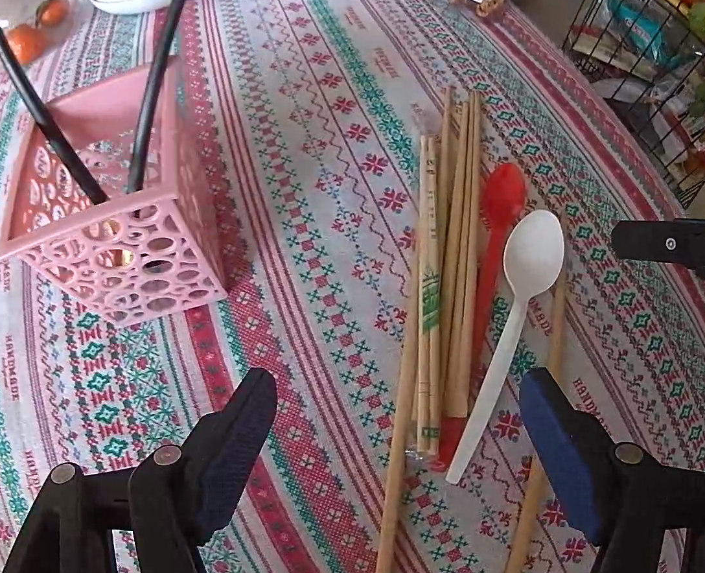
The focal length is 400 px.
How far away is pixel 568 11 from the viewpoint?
102.9cm

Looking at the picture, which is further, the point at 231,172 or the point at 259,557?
the point at 231,172

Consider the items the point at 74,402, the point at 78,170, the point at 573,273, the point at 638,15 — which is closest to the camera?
the point at 78,170

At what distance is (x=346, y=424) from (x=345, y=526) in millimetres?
51

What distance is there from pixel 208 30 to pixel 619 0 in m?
0.489

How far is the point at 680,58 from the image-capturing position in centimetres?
29.7

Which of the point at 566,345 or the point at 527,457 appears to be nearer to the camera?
the point at 527,457

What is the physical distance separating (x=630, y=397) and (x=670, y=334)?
6.1 cm

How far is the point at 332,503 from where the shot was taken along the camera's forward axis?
0.170 metres

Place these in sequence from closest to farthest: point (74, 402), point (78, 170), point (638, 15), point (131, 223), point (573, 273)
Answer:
point (131, 223) < point (78, 170) < point (74, 402) < point (573, 273) < point (638, 15)

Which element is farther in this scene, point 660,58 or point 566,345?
point 660,58

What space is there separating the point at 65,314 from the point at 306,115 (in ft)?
0.664

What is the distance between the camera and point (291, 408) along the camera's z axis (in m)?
0.186

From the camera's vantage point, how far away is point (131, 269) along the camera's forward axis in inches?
5.81

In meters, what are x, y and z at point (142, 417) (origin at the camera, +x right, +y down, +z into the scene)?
(-0.109, 0.067, 0.177)

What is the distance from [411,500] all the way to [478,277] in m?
0.124

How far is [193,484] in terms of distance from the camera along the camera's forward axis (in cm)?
6.9

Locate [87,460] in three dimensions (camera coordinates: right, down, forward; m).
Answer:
(-0.145, 0.093, 0.164)

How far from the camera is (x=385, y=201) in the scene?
231 mm

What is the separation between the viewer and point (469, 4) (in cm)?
30.8

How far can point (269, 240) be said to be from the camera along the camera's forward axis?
0.217 m

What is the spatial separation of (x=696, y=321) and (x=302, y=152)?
1.001 ft

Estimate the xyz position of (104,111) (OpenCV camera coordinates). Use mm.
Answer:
(-113, -75, 140)
